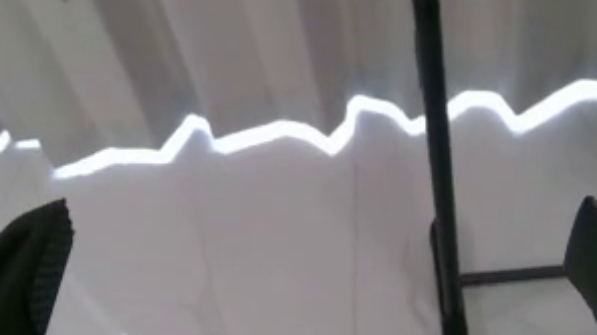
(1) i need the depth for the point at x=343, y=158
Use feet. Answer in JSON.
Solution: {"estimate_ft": 4.1}
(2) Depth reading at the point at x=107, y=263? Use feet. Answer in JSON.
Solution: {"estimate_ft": 3.9}
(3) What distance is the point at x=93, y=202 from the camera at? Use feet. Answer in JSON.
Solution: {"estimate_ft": 4.2}
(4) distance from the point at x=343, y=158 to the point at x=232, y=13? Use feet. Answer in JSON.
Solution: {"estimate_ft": 1.1}
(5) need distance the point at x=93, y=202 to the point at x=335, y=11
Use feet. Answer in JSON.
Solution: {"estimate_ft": 1.9}
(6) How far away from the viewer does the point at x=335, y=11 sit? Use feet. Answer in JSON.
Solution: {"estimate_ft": 4.0}
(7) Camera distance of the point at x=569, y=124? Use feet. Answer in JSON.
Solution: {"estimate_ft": 4.0}
